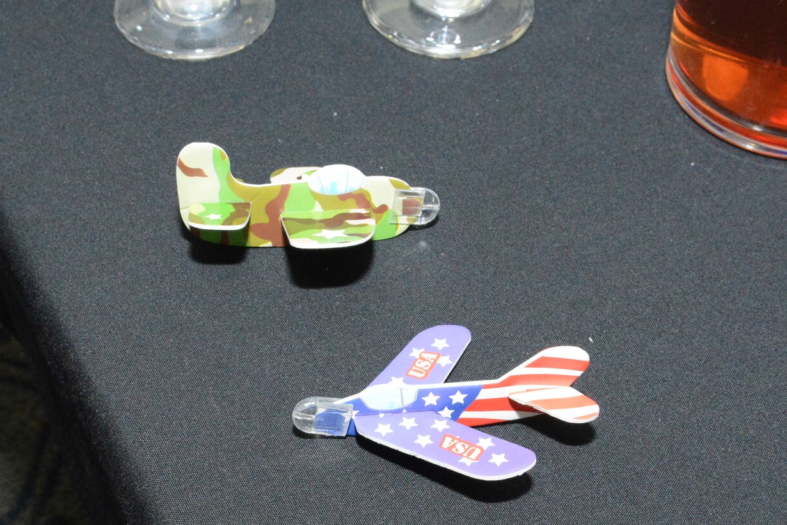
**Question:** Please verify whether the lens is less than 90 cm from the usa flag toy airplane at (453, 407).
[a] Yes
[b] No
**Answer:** [a] Yes

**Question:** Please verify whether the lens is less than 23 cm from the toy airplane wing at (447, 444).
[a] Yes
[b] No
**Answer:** [b] No

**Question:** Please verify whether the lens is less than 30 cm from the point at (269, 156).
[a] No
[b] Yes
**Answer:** [a] No

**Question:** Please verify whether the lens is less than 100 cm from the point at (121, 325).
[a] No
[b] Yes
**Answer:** [b] Yes

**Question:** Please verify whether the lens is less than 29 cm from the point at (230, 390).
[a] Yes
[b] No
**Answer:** [b] No

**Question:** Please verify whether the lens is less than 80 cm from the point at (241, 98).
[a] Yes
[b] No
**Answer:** [a] Yes

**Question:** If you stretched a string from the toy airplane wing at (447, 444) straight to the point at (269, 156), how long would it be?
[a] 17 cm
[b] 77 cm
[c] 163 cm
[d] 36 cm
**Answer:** [a] 17 cm

